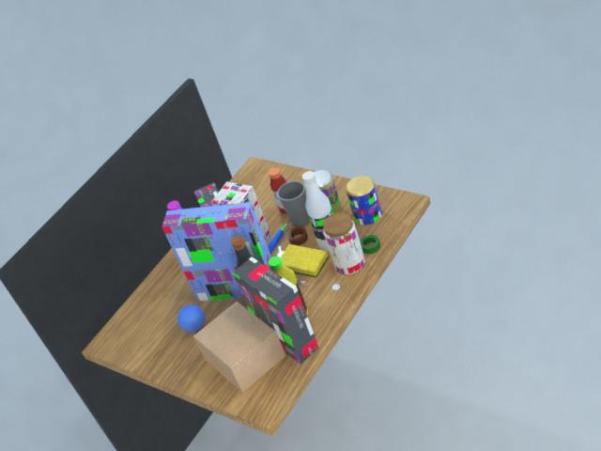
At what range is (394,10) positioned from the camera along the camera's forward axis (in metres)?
4.584

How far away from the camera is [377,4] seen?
466.7 centimetres

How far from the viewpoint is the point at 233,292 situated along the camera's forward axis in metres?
2.327

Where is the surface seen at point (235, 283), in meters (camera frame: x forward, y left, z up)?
(2.301, 0.160, -0.141)

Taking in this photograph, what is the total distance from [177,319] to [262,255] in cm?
26.2

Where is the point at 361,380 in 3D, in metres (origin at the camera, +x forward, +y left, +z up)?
(3.032, -0.195, -0.498)

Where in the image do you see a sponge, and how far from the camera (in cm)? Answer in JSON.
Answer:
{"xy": [304, 260], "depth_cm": 234.1}

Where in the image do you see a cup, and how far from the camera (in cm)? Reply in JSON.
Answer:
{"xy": [294, 202], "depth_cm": 239.7}

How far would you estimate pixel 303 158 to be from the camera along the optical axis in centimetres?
393.1

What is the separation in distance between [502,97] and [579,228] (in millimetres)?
840

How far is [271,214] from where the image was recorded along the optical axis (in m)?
2.535

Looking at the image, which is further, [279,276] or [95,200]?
[95,200]

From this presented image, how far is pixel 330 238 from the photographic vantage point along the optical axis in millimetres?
2224

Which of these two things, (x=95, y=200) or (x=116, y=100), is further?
(x=116, y=100)

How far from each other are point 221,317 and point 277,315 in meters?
0.193

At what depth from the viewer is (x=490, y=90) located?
3.946 meters

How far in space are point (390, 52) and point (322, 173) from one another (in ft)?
6.781

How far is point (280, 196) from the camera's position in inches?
95.70

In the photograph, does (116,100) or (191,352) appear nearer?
(191,352)
